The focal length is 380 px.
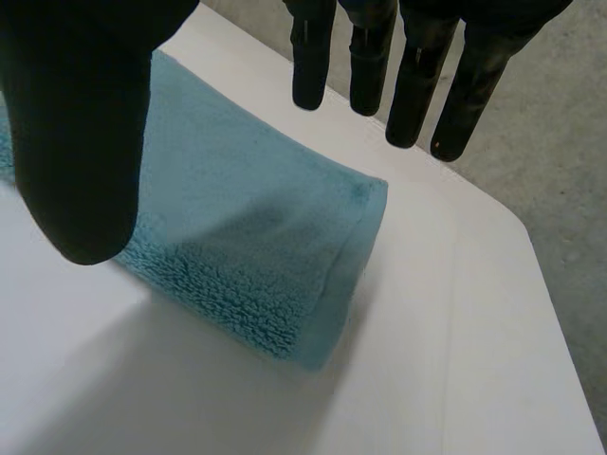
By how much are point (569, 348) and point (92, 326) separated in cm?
78.8

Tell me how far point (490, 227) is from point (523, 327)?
7.94 inches

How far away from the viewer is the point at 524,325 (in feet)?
1.06

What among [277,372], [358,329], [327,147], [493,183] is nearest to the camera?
[277,372]

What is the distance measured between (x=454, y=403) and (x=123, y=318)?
18.6cm

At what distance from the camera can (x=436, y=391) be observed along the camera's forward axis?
216mm

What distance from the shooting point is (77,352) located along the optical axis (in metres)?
0.14

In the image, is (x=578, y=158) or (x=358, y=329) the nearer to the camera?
(x=358, y=329)

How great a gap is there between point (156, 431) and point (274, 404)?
5.0 centimetres

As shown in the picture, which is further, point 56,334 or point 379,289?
point 379,289

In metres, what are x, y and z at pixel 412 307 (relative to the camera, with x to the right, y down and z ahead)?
(0.079, 0.059, 0.263)

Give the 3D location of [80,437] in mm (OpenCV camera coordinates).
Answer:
(-72, 70, 121)

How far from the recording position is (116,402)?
133mm

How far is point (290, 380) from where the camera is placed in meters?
0.17

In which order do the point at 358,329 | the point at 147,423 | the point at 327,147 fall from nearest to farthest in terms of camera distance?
the point at 147,423, the point at 358,329, the point at 327,147

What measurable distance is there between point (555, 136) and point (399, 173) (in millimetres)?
265

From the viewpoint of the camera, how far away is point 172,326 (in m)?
0.16

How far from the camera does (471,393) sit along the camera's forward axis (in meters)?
0.23

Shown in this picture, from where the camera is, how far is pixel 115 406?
5.20 inches

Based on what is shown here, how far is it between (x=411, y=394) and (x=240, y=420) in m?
0.10

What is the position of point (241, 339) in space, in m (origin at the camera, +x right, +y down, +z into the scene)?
(-0.028, 0.055, 0.176)

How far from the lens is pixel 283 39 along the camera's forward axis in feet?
2.13
